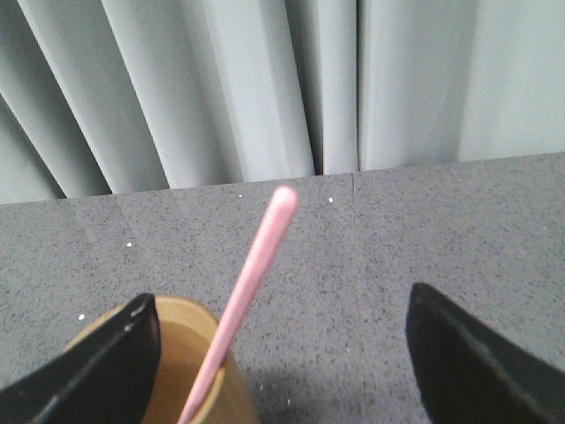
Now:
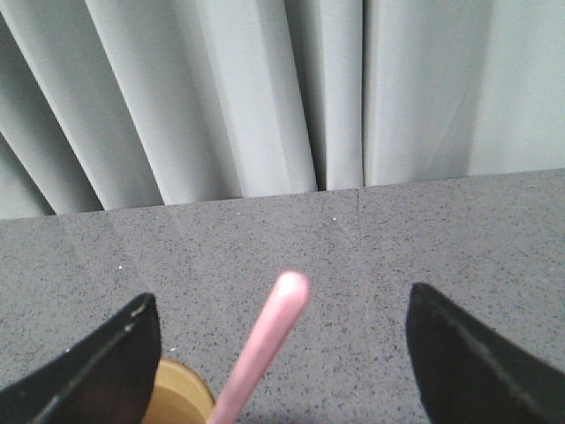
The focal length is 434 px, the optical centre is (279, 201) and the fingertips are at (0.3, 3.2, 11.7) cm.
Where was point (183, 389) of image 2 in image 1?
[193, 323]
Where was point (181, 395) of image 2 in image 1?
[191, 328]
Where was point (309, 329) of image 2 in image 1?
[305, 296]
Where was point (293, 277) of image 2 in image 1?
[286, 190]
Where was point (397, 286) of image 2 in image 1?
[387, 259]
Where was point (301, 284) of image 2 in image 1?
[293, 195]
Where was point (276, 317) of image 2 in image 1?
[270, 229]
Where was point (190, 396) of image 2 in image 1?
[200, 328]
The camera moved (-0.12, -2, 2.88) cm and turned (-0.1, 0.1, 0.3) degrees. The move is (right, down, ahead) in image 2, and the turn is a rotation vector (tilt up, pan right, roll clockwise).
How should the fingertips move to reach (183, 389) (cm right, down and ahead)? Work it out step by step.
Match in image 1: (193, 323)
Lens distortion: small
Without the rotation = (193, 323) rotated by (0.1, -0.1, -0.3) degrees = (193, 323)
Shift in y = 323 - 389 = -66 px
Pixels from centre = 323 - 201 = 122 px
Depth = (focal length * move down - pixels from centre * move ahead) / shift = (434 * (-2) - 122 * 2.88) / (-66) = (-868 - 351.36) / (-66) = -1219.36 / (-66) = 18.5 cm
Right of the camera = (x - centre x) * depth / focal length = (183 - 279) * 18.5 / 434 = -4.1 cm
Down from the camera = (y - centre y) * depth / focal length = (389 - 201) * 18.5 / 434 = 8.0 cm
Offset = (right, down, depth) - fingertips = (-4.1, 8.0, 18.5) - (0.3, 3.2, 11.7) = (-4.4, 4.8, 6.8) cm
Would the fingertips close on that exact spot? no
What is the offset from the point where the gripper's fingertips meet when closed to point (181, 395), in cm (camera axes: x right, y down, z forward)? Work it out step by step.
Match in image 1: (191, 328)
Lens distortion: small
Without the rotation = (191, 328) rotated by (0.1, -0.1, -0.3) degrees = (191, 328)
Shift in y = 328 - 395 = -67 px
Pixels from centre = 328 - 201 = 127 px
Depth = (focal length * move down - pixels from centre * move ahead) / shift = (434 * (-2) - 127 * 2.88) / (-67) = (-868 - 365.76) / (-67) = -1233.76 / (-67) = 18.4 cm
Right of the camera = (x - centre x) * depth / focal length = (181 - 279) * 18.4 / 434 = -4.2 cm
Down from the camera = (y - centre y) * depth / focal length = (395 - 201) * 18.4 / 434 = 8.2 cm
Offset = (right, down, depth) - fingertips = (-4.2, 8.2, 18.4) - (0.3, 3.2, 11.7) = (-4.5, 5.0, 6.7) cm
Would the fingertips close on that exact spot? no
